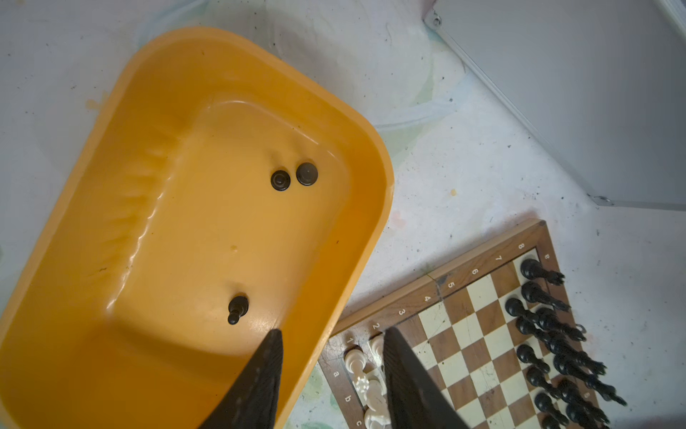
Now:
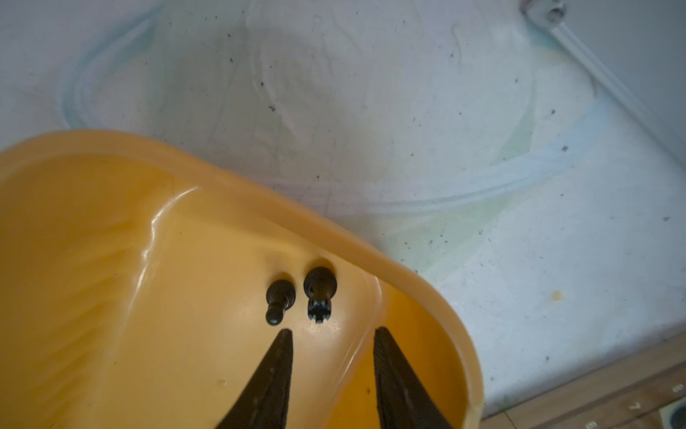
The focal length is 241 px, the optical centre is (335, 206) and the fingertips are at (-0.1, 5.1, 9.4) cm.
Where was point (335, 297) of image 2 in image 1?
[316, 183]
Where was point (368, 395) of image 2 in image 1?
[337, 244]
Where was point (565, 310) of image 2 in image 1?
[459, 202]
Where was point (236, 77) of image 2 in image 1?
[258, 38]
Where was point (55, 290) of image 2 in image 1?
[143, 143]
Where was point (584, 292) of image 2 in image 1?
[469, 191]
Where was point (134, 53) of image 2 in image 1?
[193, 16]
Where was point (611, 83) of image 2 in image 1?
[471, 64]
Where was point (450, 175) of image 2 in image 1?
[387, 110]
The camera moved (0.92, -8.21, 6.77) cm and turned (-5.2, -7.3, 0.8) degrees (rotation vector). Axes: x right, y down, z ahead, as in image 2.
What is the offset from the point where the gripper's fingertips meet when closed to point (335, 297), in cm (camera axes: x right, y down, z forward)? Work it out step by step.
Same point in image 1: (316, 183)
Lens distortion: small
Corrected for the turn = (316, 183) rotated by (5.2, 7.3, -0.8) degrees = (346, 161)
Parallax in y = 161 - 297 = -136 px
Pixels from centre = 161 - 206 = -45 px
Depth = (focal length * move down - pixels from centre * move ahead) / parallax = (241 * (-8.21) - (-45) * 6.77) / (-136) = (-1978.61 - (-304.65)) / (-136) = -1673.96 / (-136) = 12.3 cm
Right of the camera ≈ 0.0 cm
Down from the camera ≈ 4.4 cm
From the fingertips = (right, down, depth) - fingertips = (0.0, 4.4, 12.3) - (-0.1, 5.1, 9.4) = (0.1, -0.7, 2.9) cm
Between the fingers? no
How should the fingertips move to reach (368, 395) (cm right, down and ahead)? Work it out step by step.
Same point in image 1: (337, 244)
Lens distortion: small
Corrected for the turn = (337, 244) rotated by (5.2, 7.3, -0.8) degrees = (368, 222)
Parallax in y = 222 - 395 = -173 px
Pixels from centre = 222 - 206 = 16 px
Depth = (focal length * move down - pixels from centre * move ahead) / parallax = (241 * (-8.21) - 16 * 6.77) / (-173) = (-1978.61 - 108.32) / (-173) = -2086.93 / (-173) = 12.1 cm
Right of the camera ≈ 1.7 cm
Down from the camera ≈ 8.9 cm
From the fingertips = (right, down, depth) - fingertips = (1.7, 8.9, 12.1) - (-0.1, 5.1, 9.4) = (1.8, 3.8, 2.7) cm
Between the fingers? no
